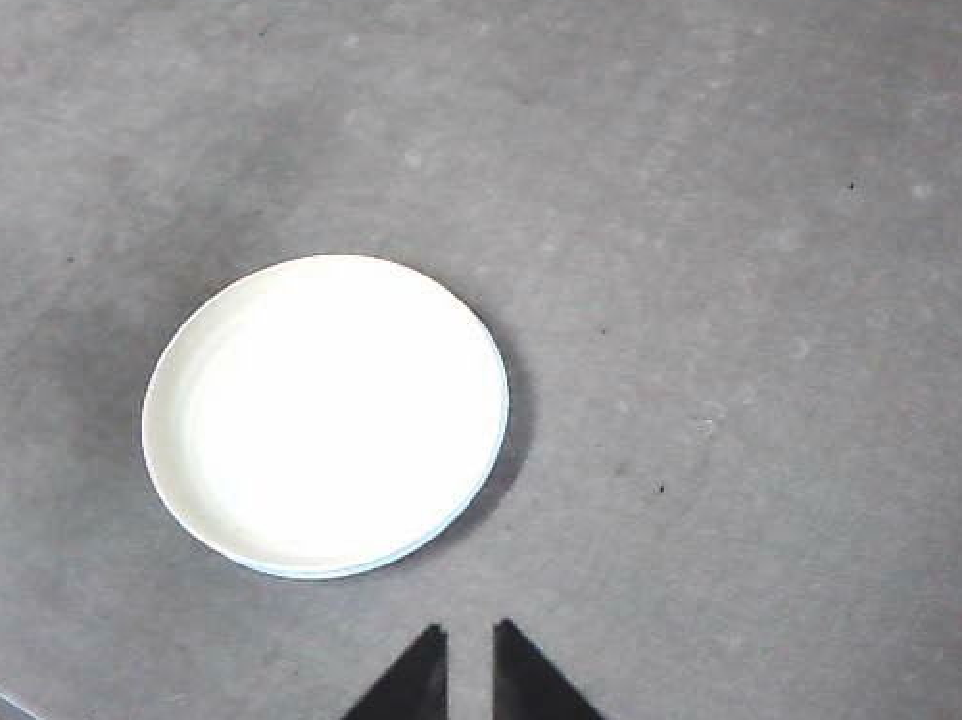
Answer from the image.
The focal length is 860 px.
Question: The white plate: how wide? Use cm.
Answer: 20.0cm

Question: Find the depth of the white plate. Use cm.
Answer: 50.8cm

